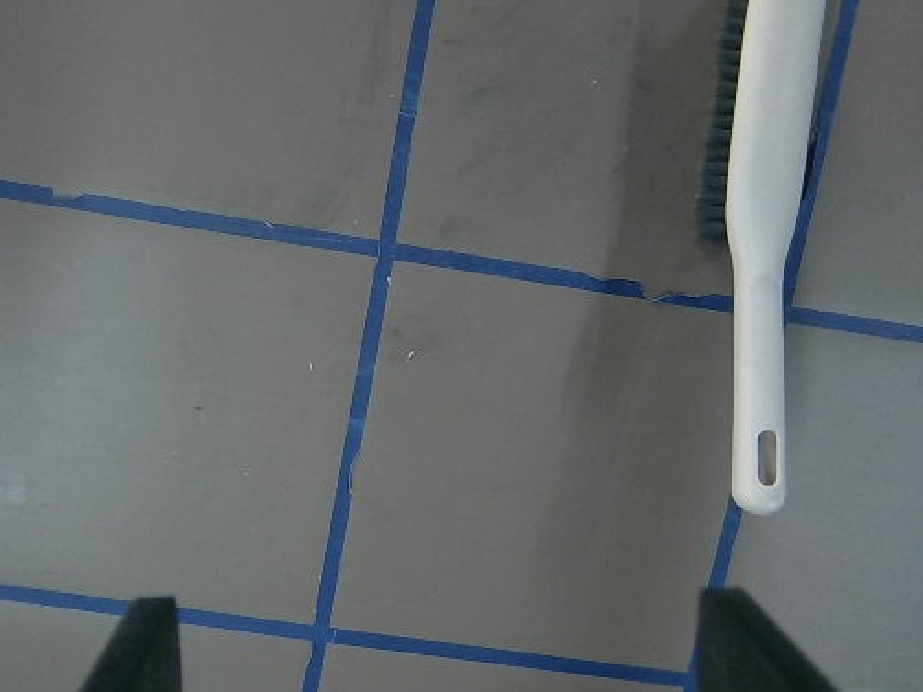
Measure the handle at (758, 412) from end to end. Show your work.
Real size ≈ 12.1 cm
Opposite edges: (758, 276), (758, 513)
Size in pixels = 513 - 276 = 237 px
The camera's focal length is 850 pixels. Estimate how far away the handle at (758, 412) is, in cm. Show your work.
Distance = focal length * real size / size in pixels = 850 * 12.1 / 237 = 43.4 cm
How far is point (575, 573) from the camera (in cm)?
52.1
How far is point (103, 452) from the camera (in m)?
0.499
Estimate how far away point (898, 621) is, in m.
0.534
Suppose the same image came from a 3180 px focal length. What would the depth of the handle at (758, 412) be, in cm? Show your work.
Distance = focal length * real size / size in pixels = 3180 * 12.1 / 237 = 162.4 cm
